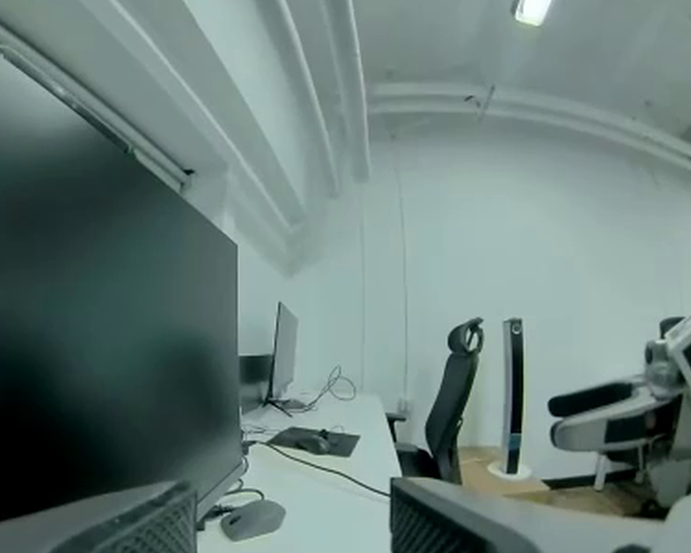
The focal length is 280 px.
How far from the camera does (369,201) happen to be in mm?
2249

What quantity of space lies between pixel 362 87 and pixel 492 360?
1822mm

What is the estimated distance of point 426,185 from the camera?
7.365ft

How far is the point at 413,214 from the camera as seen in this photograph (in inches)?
86.16

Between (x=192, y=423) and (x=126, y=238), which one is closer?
(x=126, y=238)

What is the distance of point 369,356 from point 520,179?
6.204 feet

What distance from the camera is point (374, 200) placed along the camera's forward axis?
2.249m

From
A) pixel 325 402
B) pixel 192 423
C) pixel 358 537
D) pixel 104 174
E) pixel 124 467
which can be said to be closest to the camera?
pixel 124 467

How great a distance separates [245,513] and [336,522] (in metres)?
0.152

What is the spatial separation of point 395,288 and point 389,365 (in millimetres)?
561

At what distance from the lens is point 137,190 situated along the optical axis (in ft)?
0.615

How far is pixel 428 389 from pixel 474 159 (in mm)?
1868

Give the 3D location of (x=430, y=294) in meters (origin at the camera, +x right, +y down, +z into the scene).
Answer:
(0.613, 0.114, 2.024)

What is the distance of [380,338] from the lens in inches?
77.73

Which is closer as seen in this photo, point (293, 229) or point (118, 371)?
point (118, 371)

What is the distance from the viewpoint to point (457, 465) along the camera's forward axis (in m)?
1.109

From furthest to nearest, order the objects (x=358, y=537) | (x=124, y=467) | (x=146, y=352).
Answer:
(x=358, y=537) > (x=146, y=352) > (x=124, y=467)

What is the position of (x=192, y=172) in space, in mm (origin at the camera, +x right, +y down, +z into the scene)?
(-650, -489, 1124)

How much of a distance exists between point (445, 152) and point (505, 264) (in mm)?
1030

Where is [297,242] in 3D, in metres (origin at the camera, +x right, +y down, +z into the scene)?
(-0.367, -0.272, 2.184)

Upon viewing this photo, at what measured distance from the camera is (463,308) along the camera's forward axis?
1.976 metres

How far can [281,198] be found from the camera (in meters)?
1.802
